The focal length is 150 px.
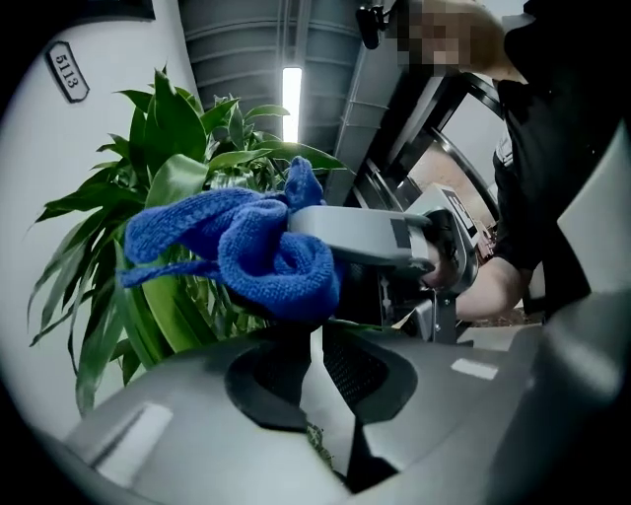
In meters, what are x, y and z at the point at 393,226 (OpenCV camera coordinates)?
(0.058, -0.016, 0.102)

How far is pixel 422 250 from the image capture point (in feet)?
0.35

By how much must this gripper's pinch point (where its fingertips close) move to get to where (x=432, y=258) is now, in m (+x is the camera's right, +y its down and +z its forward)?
(0.096, -0.044, 0.001)

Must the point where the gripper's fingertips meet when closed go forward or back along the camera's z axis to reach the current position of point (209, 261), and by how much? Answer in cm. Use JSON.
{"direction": "back", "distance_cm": 3.3}

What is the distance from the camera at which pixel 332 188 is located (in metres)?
2.83

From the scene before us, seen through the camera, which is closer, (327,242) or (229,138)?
(327,242)

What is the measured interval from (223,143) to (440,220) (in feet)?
1.33

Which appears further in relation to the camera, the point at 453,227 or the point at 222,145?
the point at 222,145

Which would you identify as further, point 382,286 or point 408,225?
point 382,286

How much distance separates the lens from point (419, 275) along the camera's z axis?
0.394ft

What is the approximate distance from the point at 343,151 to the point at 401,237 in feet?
8.01

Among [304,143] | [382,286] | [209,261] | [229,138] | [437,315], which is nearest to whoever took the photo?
[209,261]

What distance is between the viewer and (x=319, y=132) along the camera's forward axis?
196.6cm

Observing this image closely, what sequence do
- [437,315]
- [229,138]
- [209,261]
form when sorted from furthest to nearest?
[229,138] > [437,315] > [209,261]

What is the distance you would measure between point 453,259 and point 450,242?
0.061 feet

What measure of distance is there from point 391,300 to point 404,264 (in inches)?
2.03

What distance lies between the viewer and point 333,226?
0.10 metres

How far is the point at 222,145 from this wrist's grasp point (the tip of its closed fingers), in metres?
0.38

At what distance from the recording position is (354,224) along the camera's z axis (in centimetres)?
9.8

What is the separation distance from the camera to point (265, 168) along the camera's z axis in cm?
27.9

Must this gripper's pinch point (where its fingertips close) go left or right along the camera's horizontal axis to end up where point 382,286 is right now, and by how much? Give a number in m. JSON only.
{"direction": "right", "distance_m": 0.061}

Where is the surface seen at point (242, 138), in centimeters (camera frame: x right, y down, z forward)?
(-16.2, -24.6, 26.8)

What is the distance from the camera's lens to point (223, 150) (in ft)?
0.87

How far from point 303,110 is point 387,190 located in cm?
159.9

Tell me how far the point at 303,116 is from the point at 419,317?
8.094ft

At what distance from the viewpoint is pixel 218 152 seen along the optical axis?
261 millimetres

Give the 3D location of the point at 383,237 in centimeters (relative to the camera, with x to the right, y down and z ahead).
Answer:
(4.8, -0.8, 9.9)
